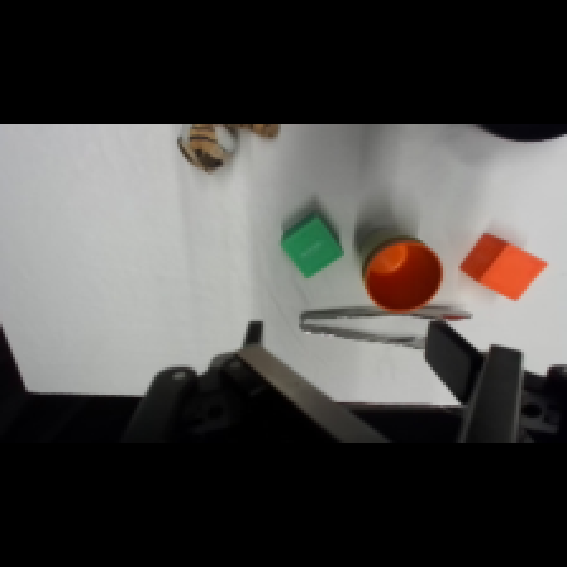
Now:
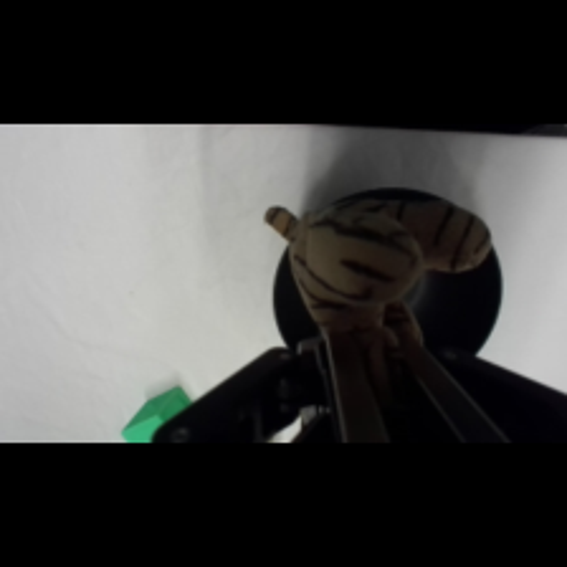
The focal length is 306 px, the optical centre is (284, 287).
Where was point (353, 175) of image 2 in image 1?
out of view
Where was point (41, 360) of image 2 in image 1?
[175, 205]
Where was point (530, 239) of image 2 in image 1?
out of view
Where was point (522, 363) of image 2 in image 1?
out of view
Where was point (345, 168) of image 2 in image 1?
out of view
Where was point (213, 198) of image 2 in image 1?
out of view
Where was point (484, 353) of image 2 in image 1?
out of view
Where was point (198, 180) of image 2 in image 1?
out of view
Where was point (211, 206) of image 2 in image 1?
out of view
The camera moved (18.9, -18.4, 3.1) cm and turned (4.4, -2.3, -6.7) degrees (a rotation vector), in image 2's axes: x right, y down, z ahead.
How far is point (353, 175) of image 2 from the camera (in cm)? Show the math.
Match in image 1: out of view, so can't triangulate
Depth ≈ 27.2 cm
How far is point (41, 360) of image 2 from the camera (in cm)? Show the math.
Match in image 1: (175, 205)
Lens distortion: small
With the camera's turn undone = (175, 205) rotated by (-4.4, 2.3, 6.7) degrees = (199, 220)
Shift in x = 199 − 41 = 158 px
Pixels from centre = 199 − 284 = -85 px
Depth = (focal length × move right − pixels from centre × move ahead) ÷ shift = (306 × 18.9 − (-85) × 3.1) ÷ 158 = (5783.4 − (-263.5)) ÷ 158 = 6046.9 ÷ 158 = 38.3 cm
